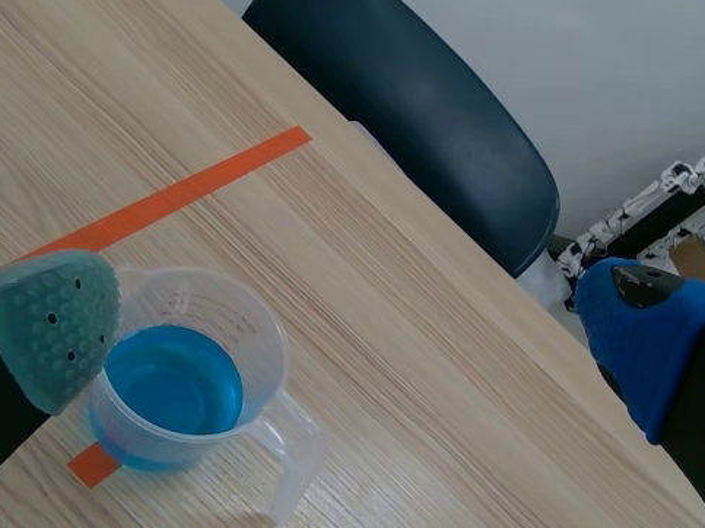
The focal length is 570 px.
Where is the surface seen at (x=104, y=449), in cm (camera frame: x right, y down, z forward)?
(-13.4, 10.1, 32.1)

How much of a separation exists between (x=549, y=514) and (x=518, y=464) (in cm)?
4.4

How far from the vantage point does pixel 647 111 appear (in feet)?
4.853

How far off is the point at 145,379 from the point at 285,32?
46.3cm

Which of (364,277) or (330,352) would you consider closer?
(330,352)

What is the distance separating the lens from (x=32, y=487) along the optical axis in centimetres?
29.9

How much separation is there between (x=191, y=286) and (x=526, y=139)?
44.2 cm

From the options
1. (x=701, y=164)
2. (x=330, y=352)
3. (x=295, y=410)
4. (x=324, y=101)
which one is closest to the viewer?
(x=295, y=410)

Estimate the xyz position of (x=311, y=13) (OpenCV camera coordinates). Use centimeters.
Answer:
(-4.6, -28.3, 64.8)

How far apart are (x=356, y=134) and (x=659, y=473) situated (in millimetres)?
452

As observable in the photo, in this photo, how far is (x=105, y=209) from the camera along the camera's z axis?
1.338ft

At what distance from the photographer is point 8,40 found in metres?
0.448

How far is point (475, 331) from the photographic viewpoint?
516 millimetres

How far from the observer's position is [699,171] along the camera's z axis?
1522 millimetres

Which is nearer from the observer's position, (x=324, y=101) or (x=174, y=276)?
(x=174, y=276)

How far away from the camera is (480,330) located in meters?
0.521

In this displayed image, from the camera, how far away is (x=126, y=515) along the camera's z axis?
0.311 metres

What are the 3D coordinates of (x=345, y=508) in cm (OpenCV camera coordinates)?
(-0.4, 15.7, 36.8)

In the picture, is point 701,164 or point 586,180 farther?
point 586,180

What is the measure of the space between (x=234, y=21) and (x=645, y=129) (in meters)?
1.338

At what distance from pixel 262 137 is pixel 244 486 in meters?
0.302

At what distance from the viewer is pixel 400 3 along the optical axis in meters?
0.650

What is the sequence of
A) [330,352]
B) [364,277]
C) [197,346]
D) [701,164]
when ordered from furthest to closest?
1. [701,164]
2. [364,277]
3. [330,352]
4. [197,346]
